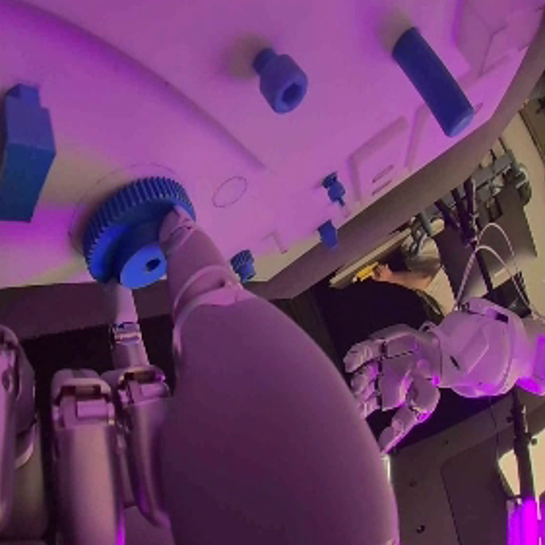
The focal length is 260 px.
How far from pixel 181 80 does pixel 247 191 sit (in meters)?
0.100

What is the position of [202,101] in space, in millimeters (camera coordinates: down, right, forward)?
(-47, -20, 82)

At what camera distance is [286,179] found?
7.29 inches

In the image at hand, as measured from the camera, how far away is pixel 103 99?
0.068 m

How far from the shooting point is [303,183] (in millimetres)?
205

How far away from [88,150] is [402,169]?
0.306 m

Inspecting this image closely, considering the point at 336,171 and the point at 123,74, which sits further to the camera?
the point at 336,171

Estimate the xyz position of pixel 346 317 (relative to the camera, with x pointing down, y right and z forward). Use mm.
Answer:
(382, 862, 3043)

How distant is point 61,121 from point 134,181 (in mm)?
44

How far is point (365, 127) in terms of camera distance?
177 millimetres

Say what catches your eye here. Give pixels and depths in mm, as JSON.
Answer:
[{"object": "blue block", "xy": [24, 152], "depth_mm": 39}, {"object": "round blue toothed gear", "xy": [134, 227], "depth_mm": 114}]

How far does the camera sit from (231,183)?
0.153 meters

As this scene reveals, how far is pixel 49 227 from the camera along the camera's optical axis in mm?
87

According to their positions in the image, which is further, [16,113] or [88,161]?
[88,161]

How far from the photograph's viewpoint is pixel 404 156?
0.252m

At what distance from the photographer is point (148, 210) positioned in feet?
0.367

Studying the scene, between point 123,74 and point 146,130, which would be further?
point 146,130
